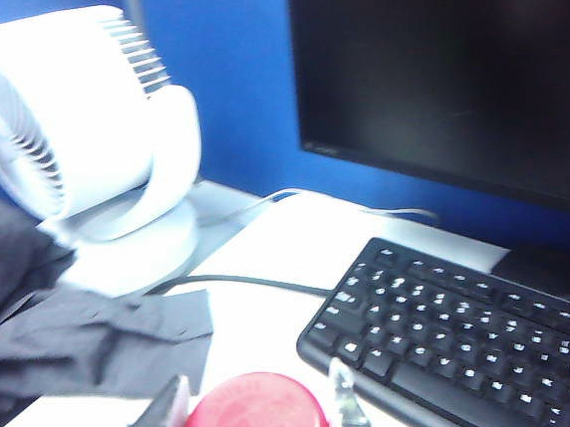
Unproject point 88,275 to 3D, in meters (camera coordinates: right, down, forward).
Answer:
(-0.210, 0.066, 0.496)

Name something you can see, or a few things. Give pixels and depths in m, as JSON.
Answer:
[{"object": "white desk fan", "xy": [86, 136], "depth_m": 0.416}, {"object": "dark cloth", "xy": [65, 335], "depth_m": 0.368}, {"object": "black keyboard", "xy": [472, 350], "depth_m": 0.348}, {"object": "dark monitor", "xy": [452, 78], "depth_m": 0.304}]

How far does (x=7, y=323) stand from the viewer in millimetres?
383

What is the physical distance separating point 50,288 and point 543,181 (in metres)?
0.462

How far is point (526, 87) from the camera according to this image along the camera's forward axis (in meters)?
0.281

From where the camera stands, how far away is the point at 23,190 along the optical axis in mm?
485

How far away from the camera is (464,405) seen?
12.52 inches

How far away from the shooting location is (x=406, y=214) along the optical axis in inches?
21.95

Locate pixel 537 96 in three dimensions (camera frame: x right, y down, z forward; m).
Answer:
(0.159, -0.074, 0.280)

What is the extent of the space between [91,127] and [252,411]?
0.387m

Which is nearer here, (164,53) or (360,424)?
(360,424)

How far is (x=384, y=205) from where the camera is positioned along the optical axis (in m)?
0.571

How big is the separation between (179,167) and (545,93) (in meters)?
0.354

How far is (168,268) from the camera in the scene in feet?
1.751

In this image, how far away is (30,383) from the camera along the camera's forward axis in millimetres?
363

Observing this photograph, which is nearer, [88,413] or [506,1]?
[506,1]

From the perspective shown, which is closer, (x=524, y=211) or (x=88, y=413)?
(x=88, y=413)

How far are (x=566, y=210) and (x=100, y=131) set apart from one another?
390 millimetres
